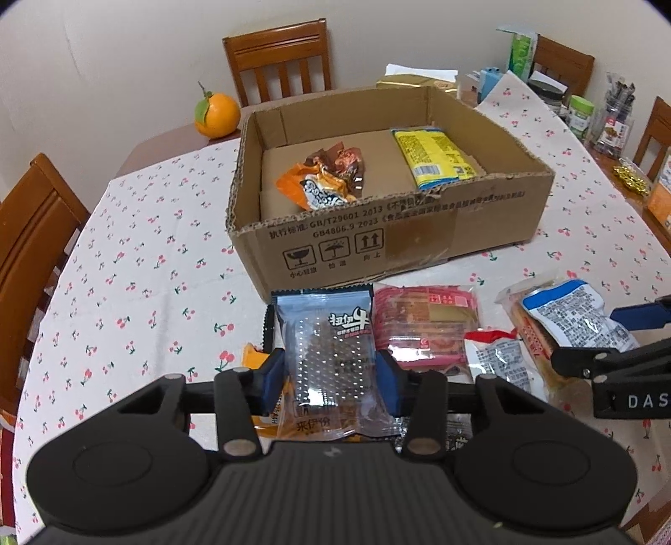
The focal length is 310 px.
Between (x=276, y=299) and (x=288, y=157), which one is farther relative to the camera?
(x=288, y=157)

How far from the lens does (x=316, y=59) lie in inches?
37.85

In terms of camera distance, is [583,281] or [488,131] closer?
[583,281]

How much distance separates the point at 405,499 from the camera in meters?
0.044

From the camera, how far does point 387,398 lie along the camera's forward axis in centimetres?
10.9

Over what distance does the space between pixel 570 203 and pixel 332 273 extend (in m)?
0.300

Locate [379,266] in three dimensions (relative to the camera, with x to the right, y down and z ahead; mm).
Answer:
(35, -11, 232)

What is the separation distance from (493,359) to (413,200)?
0.111 meters

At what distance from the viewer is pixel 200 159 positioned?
1.378 ft

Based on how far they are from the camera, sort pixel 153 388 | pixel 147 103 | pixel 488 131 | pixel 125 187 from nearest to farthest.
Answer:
1. pixel 153 388
2. pixel 488 131
3. pixel 125 187
4. pixel 147 103

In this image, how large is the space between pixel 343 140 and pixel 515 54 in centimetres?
105.3

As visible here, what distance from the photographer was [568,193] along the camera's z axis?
11.63 inches

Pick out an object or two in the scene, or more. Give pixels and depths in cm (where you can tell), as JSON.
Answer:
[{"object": "open cardboard box", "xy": [377, 239], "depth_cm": 21.0}, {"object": "orange packet", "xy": [313, 186], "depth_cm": 26.5}, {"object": "yellow packet", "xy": [435, 157], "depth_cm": 29.1}, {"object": "red biscuit pack", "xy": [423, 323], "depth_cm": 19.3}, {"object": "grey-blue clear snack bag", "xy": [329, 348]}, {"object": "orange fruit", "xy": [216, 115], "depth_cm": 42.7}]

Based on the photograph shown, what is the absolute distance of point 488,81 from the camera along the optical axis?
42.2cm

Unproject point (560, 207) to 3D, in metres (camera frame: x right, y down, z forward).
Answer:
(0.259, -0.084, 0.279)

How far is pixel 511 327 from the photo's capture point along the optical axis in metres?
0.204

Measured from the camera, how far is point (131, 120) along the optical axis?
3.289 feet

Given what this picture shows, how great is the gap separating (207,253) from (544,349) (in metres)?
0.300
